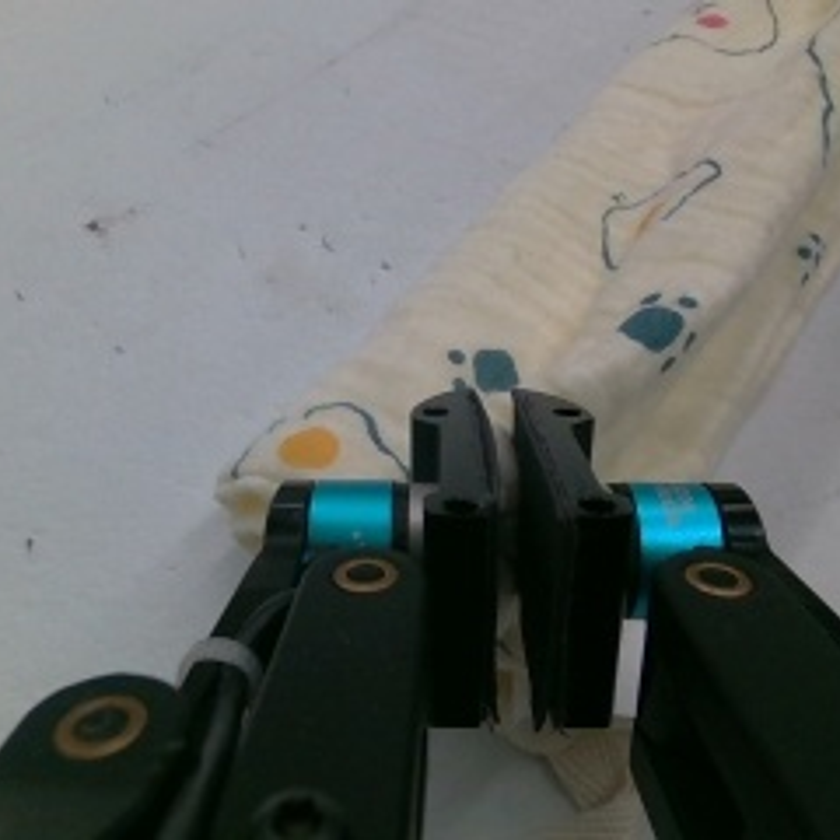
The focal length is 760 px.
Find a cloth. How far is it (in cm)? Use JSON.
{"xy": [638, 274], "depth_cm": 14.7}
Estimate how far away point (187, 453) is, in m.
0.150
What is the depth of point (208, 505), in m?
0.143
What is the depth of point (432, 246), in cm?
19.0
